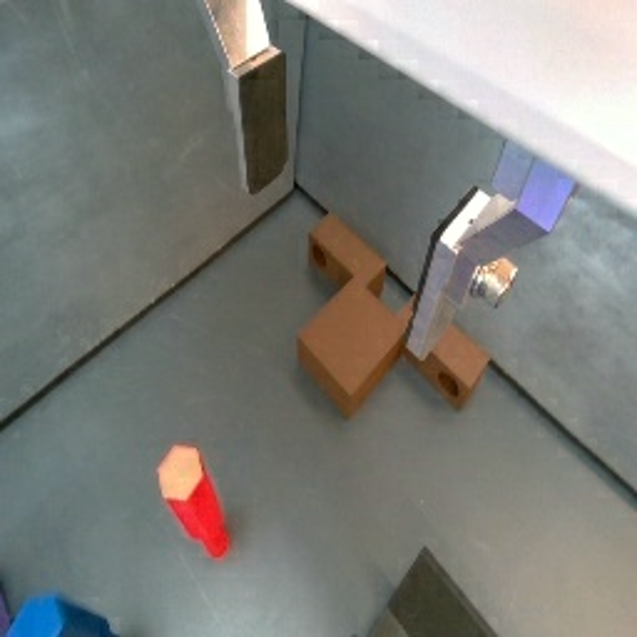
Of the spot at pixel (185, 600) and the spot at pixel (339, 466), the one farther from the camera is the spot at pixel (339, 466).
Of the spot at pixel (162, 590) and the spot at pixel (265, 386), the one farther from the camera is the spot at pixel (265, 386).
Of the spot at pixel (401, 202) and the spot at pixel (628, 334), the one farther from the camera is the spot at pixel (401, 202).
The spot at pixel (404, 279) is at a depth of 37.5 centimetres.
Measured in 3D, the distance from the spot at pixel (628, 334) to the spot at pixel (339, 466) is 22.8 centimetres.
Going straight from the spot at pixel (404, 279) to the spot at pixel (185, 600) covers 26.9 centimetres.
